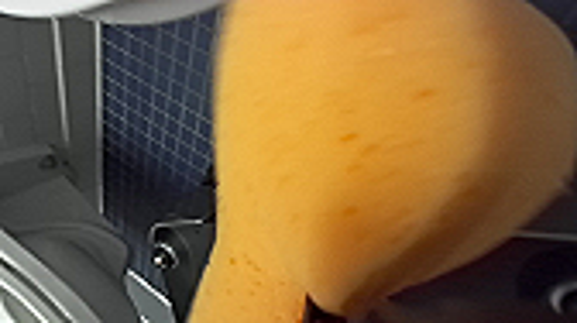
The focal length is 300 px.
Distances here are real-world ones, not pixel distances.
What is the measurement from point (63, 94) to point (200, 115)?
40.3 cm

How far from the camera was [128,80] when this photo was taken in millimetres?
818

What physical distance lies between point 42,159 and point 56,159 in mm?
38

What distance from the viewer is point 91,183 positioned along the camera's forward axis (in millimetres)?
1053

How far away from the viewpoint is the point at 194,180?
86.3 cm

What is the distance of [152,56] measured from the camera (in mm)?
739

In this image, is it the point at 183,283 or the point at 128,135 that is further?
the point at 128,135

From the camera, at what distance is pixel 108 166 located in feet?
3.444

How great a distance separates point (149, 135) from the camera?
874mm

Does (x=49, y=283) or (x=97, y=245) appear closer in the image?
(x=49, y=283)

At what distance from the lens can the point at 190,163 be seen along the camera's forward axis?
83.8 centimetres

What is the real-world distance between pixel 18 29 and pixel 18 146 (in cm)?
30.3

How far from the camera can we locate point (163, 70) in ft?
2.432

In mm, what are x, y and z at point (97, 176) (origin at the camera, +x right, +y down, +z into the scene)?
(-648, 45, 1062)

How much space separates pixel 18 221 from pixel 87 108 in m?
0.352

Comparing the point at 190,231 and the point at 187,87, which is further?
the point at 187,87

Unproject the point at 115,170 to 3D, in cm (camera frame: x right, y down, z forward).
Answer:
(-57.3, 2.0, 103.6)

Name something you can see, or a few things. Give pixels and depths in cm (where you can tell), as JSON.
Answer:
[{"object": "sponge", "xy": [369, 149]}, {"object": "floor", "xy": [152, 128], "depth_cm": 85.3}]
